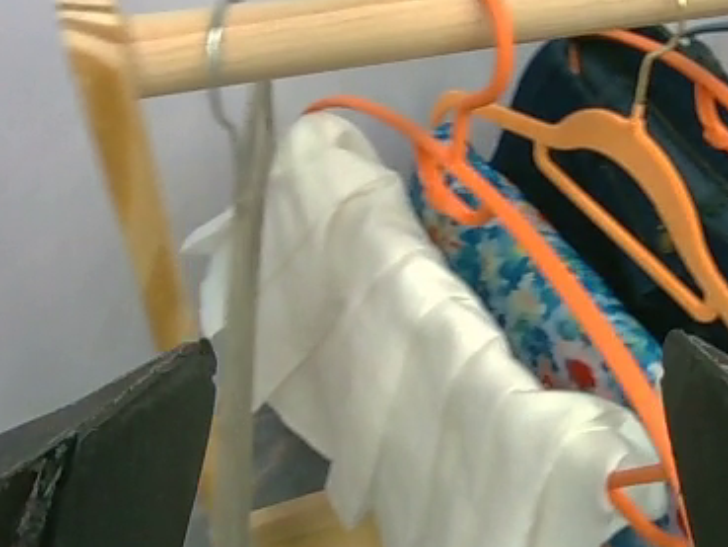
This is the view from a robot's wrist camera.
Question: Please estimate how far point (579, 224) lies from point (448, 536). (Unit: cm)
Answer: The distance is about 21.8 centimetres.

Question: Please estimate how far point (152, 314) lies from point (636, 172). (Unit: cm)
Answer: The distance is about 23.0 centimetres.

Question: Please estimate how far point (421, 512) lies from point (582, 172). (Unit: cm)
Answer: The distance is about 22.9 centimetres.

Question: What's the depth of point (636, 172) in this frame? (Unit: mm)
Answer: Its depth is about 363 millimetres.

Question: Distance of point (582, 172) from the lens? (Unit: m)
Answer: Somewhere near 0.478 metres.

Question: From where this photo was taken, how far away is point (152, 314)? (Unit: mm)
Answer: Looks like 324 millimetres.

